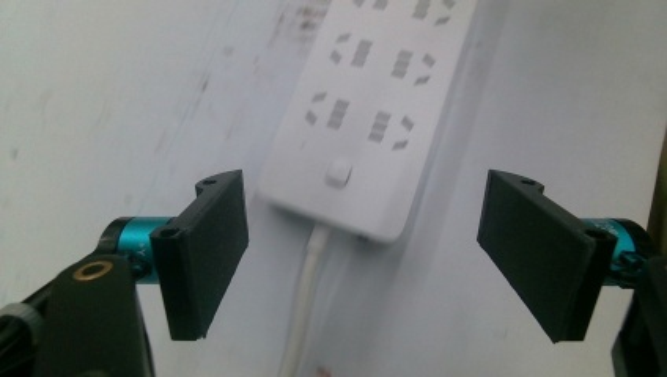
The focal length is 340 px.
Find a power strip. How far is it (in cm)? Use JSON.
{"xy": [370, 118], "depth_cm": 19.5}
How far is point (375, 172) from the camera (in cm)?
18.8
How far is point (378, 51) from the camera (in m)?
0.204
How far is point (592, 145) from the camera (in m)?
0.208
